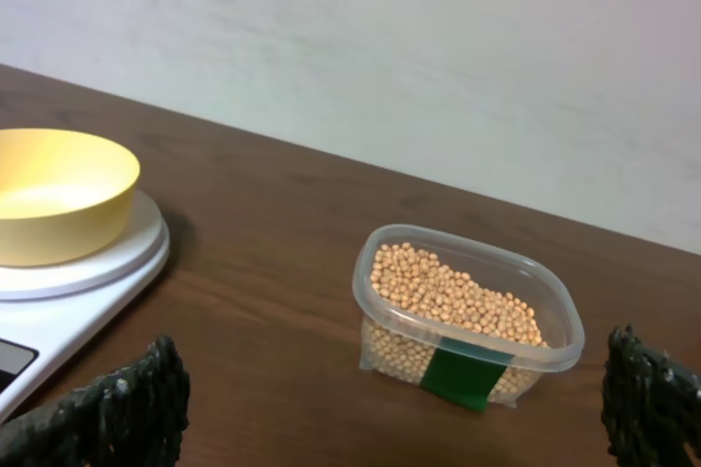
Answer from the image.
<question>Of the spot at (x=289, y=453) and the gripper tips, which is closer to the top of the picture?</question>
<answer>the gripper tips</answer>
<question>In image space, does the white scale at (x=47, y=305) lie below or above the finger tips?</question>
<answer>above</answer>
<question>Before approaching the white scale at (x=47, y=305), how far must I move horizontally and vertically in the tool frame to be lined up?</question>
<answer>left by 212 mm / down by 78 mm</answer>
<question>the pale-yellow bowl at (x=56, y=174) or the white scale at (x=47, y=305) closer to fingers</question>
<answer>white scale</answer>
